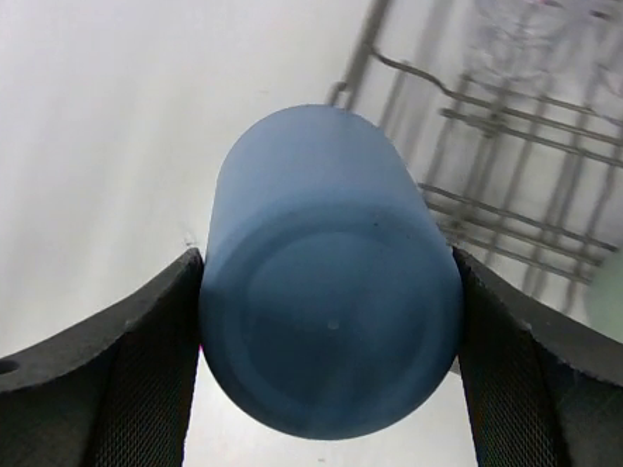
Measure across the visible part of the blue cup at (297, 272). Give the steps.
Physical size ≈ 5.5 cm
Edge pixels: (204, 272), (457, 272)
Size in the image = 457 − 204 = 253 px
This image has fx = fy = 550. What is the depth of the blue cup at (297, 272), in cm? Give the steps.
Distance = focal length × physical size / size in the image = 550 × 5.5 / 253 = 12.0 cm
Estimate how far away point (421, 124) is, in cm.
41.6
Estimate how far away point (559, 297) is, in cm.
37.3
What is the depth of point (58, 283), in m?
0.475
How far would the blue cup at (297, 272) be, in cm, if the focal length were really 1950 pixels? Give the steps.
Distance = focal length × physical size / size in the image = 1950 × 5.5 / 253 = 42.4 cm
